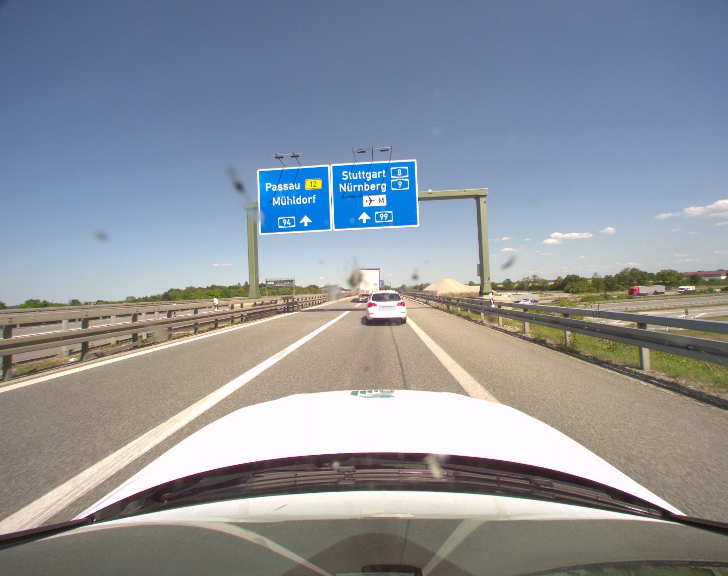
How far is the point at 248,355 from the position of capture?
6.52 metres

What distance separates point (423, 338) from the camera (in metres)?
8.11

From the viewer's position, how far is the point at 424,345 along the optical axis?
23.5ft

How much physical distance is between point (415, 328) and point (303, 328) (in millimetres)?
4463

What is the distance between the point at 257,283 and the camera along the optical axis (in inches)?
688

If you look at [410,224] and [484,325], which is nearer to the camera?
[484,325]

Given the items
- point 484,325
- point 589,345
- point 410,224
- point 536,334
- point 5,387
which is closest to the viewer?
point 5,387

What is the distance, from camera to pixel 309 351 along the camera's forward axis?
6856mm

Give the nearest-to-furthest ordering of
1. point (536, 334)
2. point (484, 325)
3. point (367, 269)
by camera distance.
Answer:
1. point (536, 334)
2. point (484, 325)
3. point (367, 269)

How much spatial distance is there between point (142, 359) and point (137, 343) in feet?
8.27

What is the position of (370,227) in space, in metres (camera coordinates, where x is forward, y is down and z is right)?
(16.75, -3.54, 0.06)

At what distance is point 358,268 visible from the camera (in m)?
32.1

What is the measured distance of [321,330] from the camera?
10.4 m

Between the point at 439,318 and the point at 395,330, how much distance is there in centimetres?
430

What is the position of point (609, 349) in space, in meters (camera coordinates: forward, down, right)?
(6.22, 1.42, 5.50)

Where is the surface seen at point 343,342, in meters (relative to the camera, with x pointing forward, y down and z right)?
(7.82, 1.58, -0.74)

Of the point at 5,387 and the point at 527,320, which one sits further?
the point at 527,320

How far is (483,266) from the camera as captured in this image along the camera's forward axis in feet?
54.6

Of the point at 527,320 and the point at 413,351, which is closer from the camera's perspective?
the point at 413,351

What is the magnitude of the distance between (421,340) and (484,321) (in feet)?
18.5

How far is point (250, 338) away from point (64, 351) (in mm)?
6083

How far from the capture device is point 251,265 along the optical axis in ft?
56.6

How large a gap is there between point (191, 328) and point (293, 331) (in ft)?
12.9
